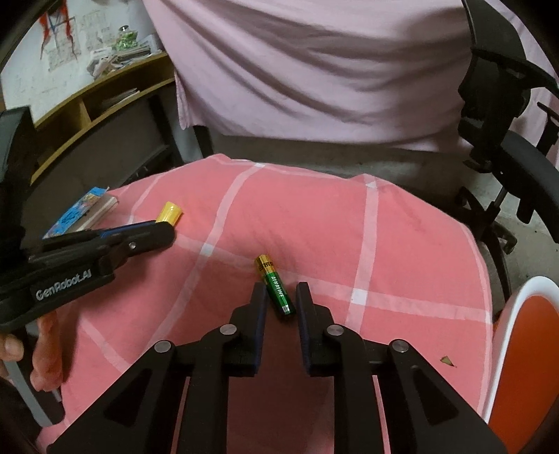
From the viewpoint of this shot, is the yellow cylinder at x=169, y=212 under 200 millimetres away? Yes
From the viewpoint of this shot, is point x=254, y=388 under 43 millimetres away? No
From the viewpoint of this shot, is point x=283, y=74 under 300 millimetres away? No
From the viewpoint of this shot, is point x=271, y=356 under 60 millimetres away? No
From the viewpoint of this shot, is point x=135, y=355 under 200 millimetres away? Yes
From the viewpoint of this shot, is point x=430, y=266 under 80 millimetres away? No
